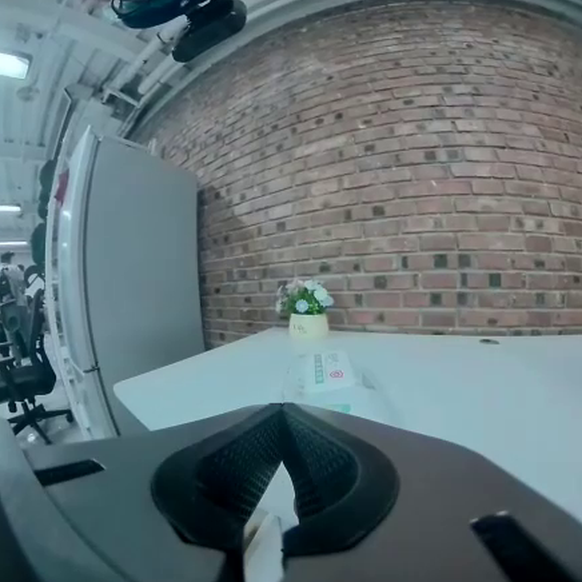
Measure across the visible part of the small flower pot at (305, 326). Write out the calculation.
Actual span ~ 11.8 cm
Opposite edges: (288, 326), (327, 326)
Span in the image = 327 - 288 = 39 px
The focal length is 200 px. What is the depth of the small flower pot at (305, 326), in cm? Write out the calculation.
Distance = focal length * actual span / span in the image = 200 * 11.8 / 39 = 60.5 cm
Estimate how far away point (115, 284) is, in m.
0.553
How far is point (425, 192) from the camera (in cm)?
51.7
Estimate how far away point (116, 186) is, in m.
0.512
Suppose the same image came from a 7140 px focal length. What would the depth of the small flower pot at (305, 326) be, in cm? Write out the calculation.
Distance = focal length * actual span / span in the image = 7140 * 11.8 / 39 = 2160.3 cm
